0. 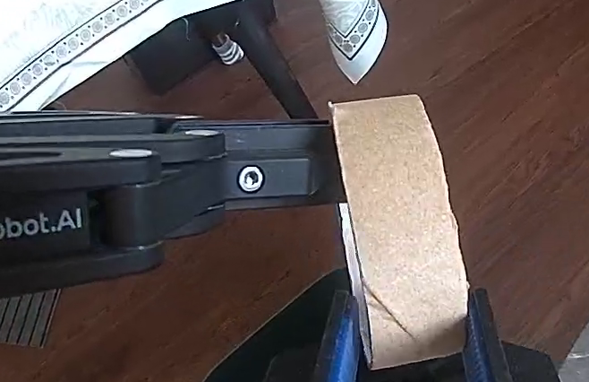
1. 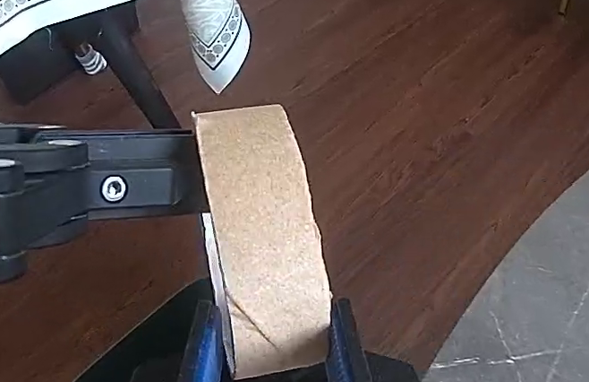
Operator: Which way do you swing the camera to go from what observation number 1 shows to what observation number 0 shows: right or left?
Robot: left
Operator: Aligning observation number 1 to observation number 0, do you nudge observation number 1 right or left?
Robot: right
